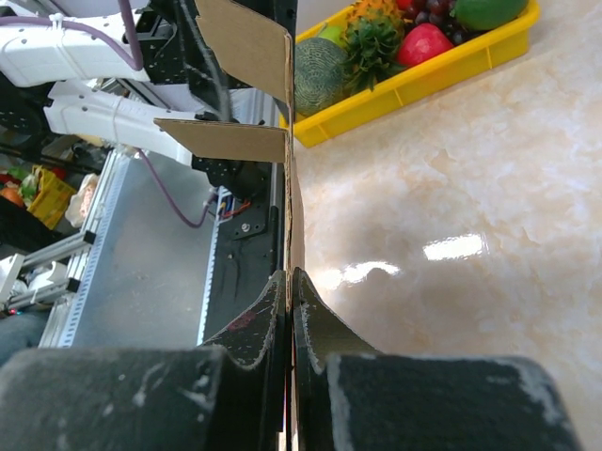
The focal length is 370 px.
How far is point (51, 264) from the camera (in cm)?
90.1
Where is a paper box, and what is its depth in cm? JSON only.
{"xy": [251, 46], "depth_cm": 16.9}
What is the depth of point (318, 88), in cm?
54.9
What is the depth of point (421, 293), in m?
0.415
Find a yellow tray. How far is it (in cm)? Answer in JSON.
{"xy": [504, 42], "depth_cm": 46.3}
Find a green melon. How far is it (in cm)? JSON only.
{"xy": [318, 56], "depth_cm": 53.8}
